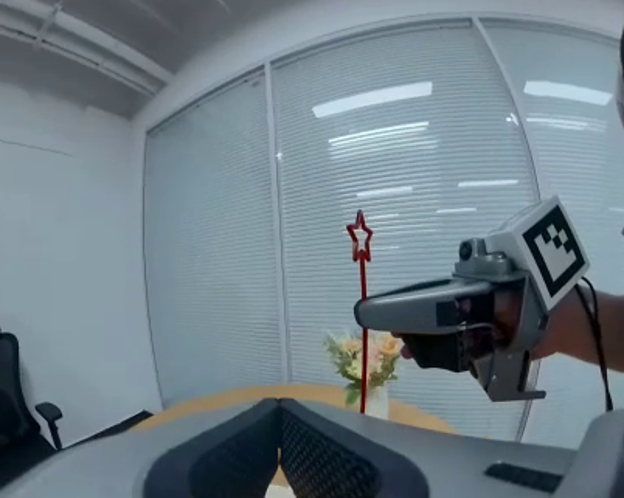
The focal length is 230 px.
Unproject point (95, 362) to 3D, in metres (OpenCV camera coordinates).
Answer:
(-1.505, 0.756, 1.095)

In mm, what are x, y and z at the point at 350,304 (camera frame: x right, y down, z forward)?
(167, 237, 989)

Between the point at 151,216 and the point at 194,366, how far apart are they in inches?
44.12

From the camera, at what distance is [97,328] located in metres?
1.168

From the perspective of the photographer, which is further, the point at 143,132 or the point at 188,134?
the point at 143,132

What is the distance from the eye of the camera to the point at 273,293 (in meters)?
1.100

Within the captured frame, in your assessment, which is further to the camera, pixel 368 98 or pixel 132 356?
pixel 132 356

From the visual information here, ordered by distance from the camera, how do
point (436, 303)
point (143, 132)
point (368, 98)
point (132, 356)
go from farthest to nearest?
1. point (143, 132)
2. point (132, 356)
3. point (368, 98)
4. point (436, 303)

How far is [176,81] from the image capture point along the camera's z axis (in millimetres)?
1500

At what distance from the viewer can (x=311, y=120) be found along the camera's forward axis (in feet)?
3.667

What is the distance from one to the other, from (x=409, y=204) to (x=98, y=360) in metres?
2.118

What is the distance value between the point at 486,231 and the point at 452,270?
208mm

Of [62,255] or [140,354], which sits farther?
[140,354]

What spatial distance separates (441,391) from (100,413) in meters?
2.160

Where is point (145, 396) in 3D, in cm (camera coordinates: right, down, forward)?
(-128.7, 113.3, 131.3)

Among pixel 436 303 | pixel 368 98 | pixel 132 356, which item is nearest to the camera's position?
pixel 436 303

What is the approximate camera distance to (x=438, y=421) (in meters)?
0.561

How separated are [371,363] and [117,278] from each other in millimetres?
1809

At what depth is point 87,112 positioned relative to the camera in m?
1.288

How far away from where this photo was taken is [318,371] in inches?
39.57

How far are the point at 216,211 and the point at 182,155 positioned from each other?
1.795 feet

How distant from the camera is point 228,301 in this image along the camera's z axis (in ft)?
3.889

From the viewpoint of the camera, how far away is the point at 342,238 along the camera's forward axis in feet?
3.369
